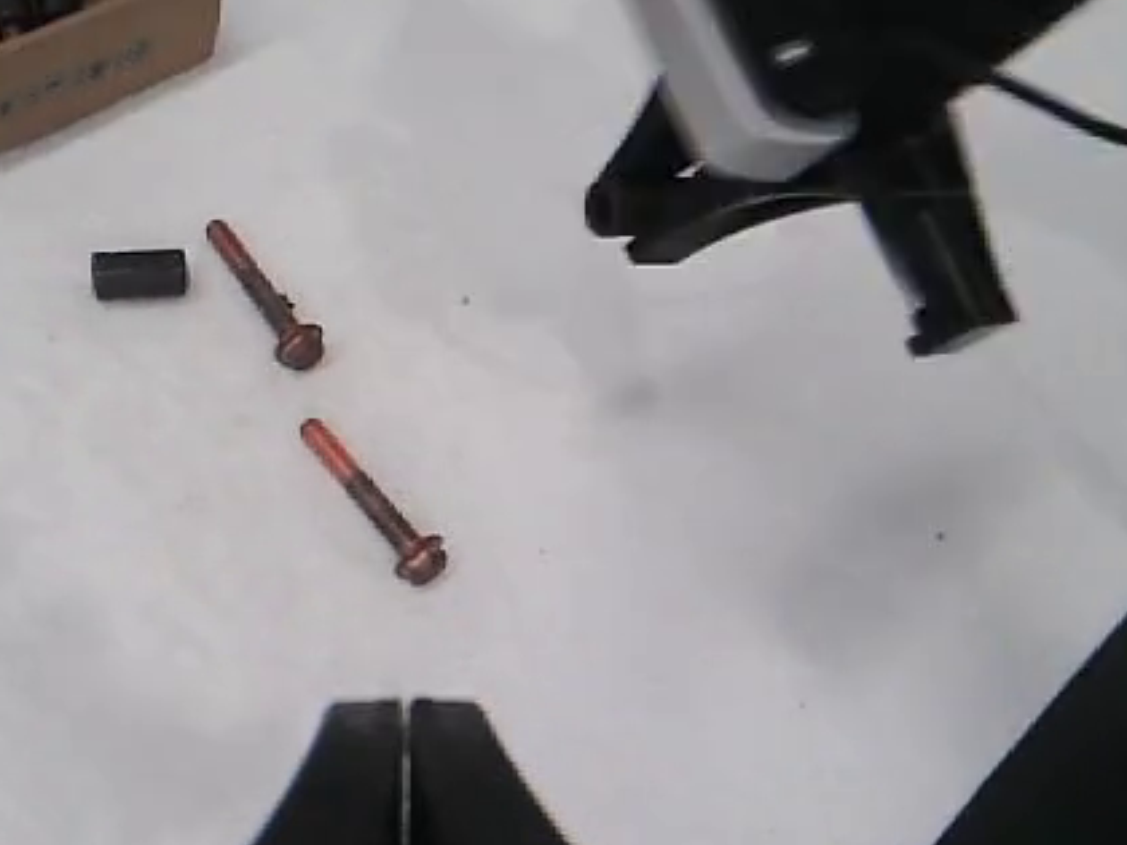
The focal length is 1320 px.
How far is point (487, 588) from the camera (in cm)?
45.1
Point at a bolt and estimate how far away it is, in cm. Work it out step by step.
Position in the image: (422, 556)
Endpoints: (312, 452), (439, 575)
Size in pixels = sqrt((439 - 312)**2 + (575 - 452)**2) = 177 px
Physical size ~ 6.4 cm
Distance = focal length * physical size / size in pixels = 1320 * 6.4 / 177 = 47.7 cm
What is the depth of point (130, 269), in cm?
47.4
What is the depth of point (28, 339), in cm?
46.5
